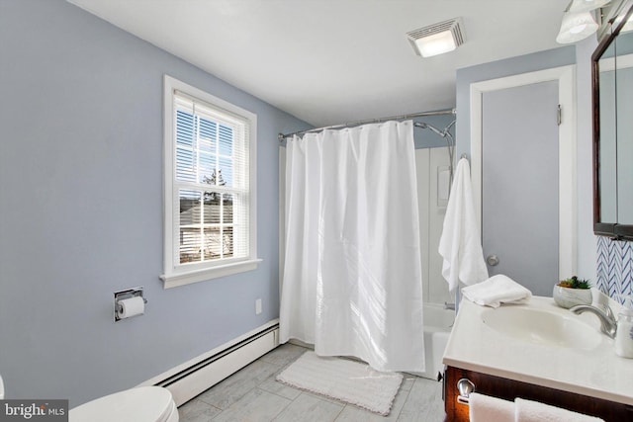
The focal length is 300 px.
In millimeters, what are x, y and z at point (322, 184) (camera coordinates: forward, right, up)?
(2615, 56, 233)

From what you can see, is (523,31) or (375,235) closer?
(523,31)

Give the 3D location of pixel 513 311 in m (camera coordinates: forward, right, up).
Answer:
(1.38, 0.91, -0.46)

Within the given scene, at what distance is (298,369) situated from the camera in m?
2.41

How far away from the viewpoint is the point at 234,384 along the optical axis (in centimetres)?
220

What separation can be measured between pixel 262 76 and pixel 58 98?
1258 millimetres

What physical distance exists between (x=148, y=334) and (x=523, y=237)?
2.39 meters

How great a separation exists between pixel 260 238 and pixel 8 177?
1698mm

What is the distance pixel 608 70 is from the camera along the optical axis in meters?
1.24

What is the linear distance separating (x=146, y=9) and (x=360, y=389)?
2.65 metres

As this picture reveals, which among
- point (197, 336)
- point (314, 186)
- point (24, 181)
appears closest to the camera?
point (24, 181)

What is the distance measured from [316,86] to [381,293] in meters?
1.74

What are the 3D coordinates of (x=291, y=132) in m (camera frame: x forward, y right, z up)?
(3.15, -0.26, 0.82)

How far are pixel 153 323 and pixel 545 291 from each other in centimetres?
241

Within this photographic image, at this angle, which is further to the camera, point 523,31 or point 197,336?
point 197,336

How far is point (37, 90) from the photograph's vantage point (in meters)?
1.38

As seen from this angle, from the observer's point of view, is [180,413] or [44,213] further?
[180,413]

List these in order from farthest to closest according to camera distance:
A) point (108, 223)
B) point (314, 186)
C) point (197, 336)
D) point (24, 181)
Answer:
point (314, 186) > point (197, 336) > point (108, 223) > point (24, 181)

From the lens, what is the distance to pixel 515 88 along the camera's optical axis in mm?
1934

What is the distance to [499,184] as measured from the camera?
6.41 feet

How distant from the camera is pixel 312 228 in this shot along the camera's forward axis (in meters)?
2.71

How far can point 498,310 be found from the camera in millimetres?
1383

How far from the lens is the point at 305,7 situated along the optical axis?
4.92ft
